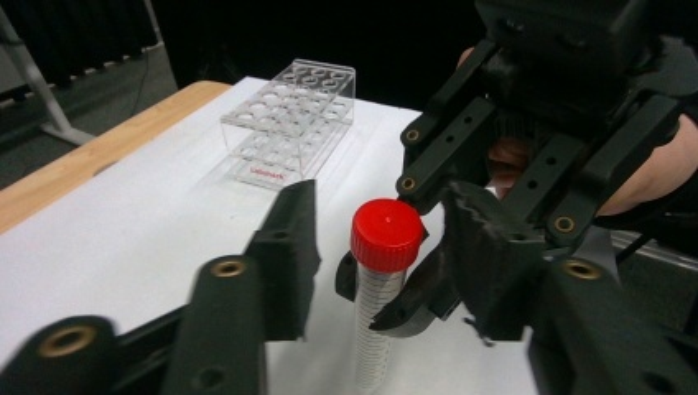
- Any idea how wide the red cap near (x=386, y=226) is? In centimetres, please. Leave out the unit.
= 2.1
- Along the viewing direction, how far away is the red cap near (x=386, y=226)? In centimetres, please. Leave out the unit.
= 10.5
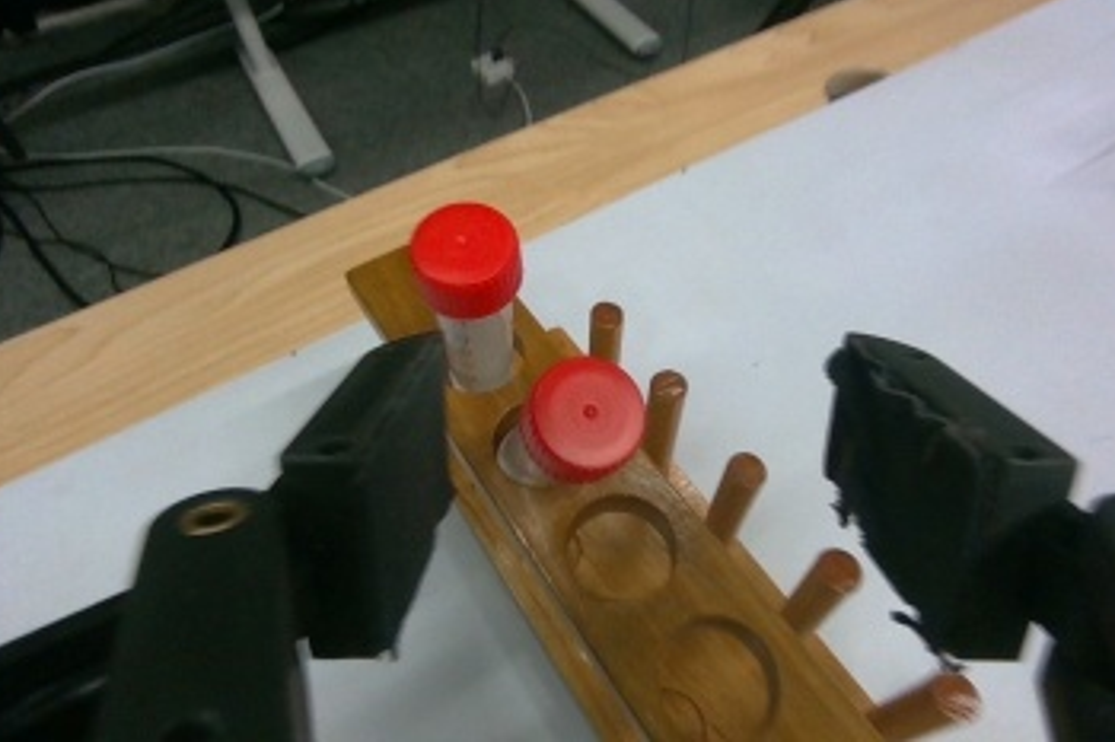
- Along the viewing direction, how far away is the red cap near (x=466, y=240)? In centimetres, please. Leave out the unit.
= 13.0
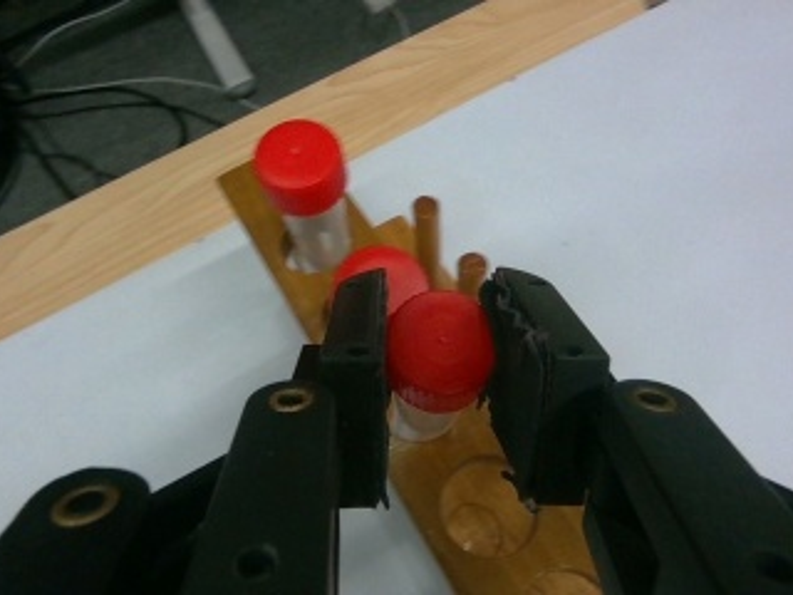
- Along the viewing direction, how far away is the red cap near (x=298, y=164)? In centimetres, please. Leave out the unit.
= 12.1
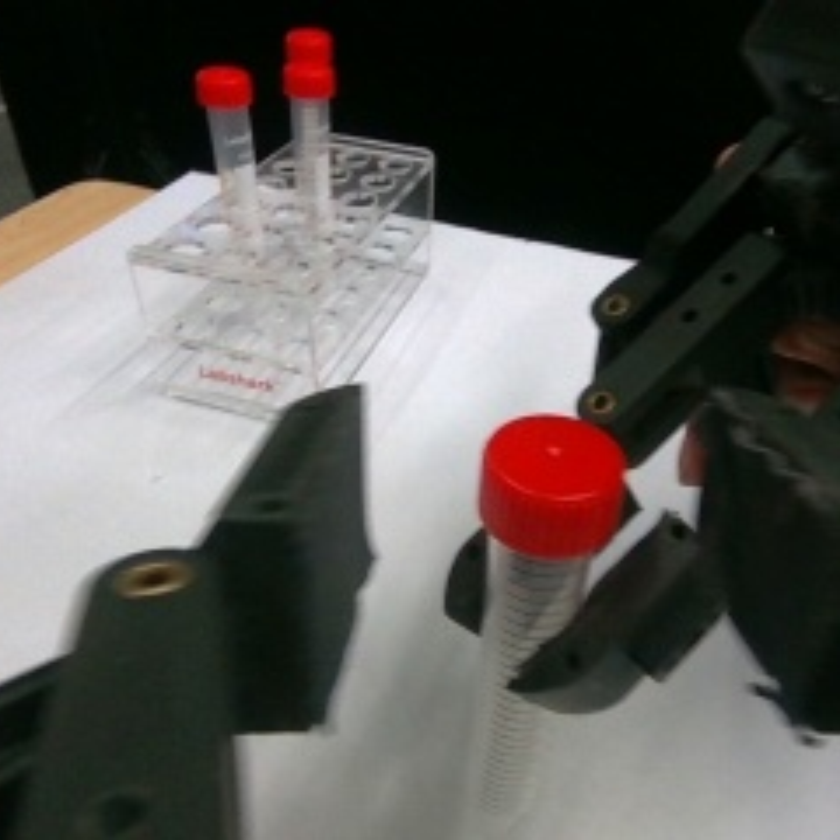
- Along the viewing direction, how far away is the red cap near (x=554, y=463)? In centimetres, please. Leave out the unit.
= 11.0
